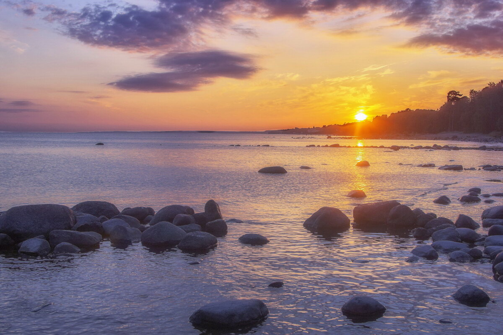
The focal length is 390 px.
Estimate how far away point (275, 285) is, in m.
9.070
